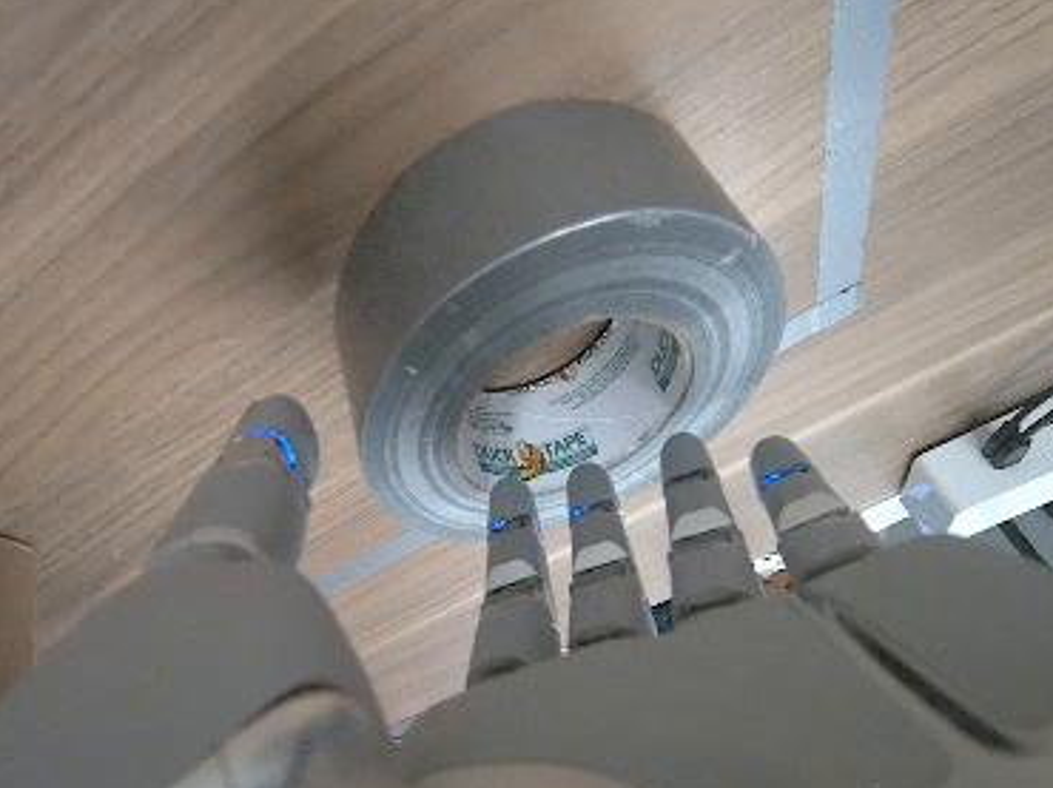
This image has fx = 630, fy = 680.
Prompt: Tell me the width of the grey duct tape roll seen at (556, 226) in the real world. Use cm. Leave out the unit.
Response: 11.6

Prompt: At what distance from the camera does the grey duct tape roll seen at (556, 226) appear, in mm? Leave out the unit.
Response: 149

